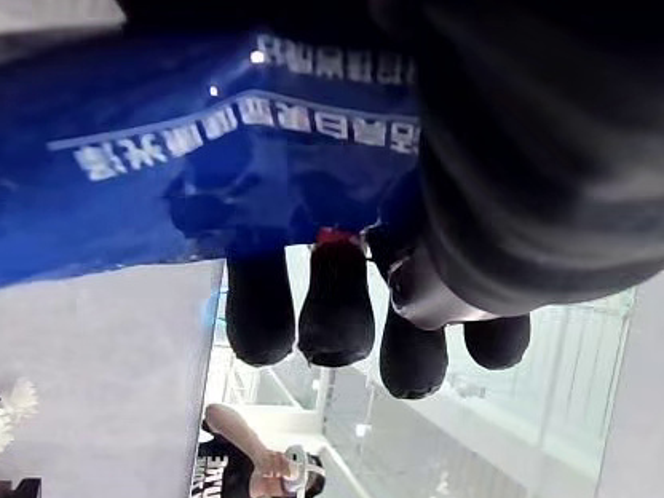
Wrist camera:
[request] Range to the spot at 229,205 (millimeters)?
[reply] 104
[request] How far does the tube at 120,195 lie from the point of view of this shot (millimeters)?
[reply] 99
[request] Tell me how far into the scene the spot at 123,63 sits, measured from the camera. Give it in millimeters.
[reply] 86
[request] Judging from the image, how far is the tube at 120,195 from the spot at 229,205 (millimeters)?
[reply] 19
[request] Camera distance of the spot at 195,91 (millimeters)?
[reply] 90
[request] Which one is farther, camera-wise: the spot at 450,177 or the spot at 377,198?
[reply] spot at 377,198
